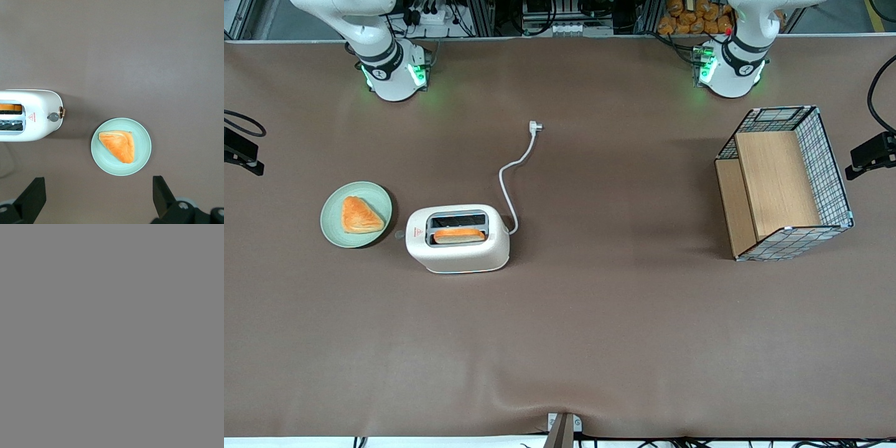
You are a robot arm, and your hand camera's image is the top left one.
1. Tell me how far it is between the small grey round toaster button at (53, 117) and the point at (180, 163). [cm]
About 45 cm
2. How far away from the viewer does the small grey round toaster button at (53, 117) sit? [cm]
About 47 cm
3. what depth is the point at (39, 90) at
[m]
About 0.58 m
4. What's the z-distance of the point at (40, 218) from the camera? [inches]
About 26 in
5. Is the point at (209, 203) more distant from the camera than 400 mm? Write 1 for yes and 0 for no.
1
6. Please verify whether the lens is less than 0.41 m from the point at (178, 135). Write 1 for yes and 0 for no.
0
